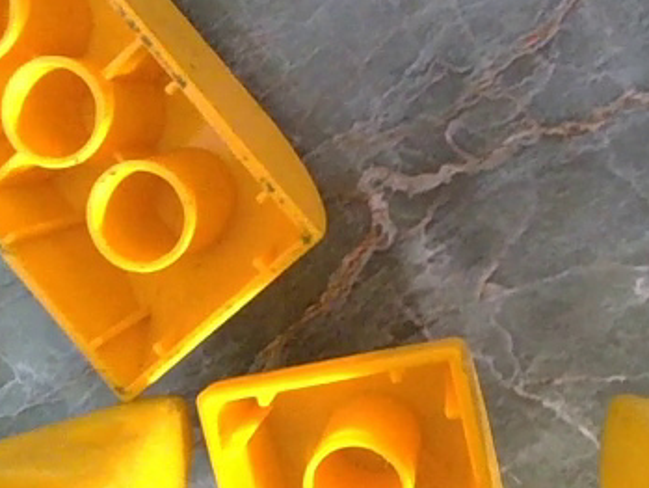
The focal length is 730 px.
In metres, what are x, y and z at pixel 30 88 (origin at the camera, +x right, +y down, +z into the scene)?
(-0.035, -0.019, 0.088)

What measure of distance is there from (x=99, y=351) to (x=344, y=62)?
49 millimetres

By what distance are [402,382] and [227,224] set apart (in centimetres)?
3.0

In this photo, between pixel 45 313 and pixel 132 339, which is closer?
pixel 132 339

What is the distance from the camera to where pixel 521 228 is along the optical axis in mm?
100

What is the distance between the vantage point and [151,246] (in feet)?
0.30

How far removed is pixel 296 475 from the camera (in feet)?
0.35

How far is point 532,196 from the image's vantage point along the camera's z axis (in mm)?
99

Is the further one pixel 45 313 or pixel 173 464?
pixel 45 313

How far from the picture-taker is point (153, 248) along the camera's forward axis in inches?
3.58

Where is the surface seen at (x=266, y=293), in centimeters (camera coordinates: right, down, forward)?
(-0.8, 0.7, 11.0)

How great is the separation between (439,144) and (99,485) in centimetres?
5.8

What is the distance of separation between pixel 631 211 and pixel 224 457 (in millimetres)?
62

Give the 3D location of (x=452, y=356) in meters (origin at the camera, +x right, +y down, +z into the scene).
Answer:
(0.016, 0.013, 0.089)

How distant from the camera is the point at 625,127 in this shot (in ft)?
0.31

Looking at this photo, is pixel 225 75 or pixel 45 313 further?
pixel 45 313

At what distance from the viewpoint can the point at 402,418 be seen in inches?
3.68

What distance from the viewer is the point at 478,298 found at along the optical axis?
0.10 meters

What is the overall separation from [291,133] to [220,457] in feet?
0.14

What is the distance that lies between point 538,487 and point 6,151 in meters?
0.09

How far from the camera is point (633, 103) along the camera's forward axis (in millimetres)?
94
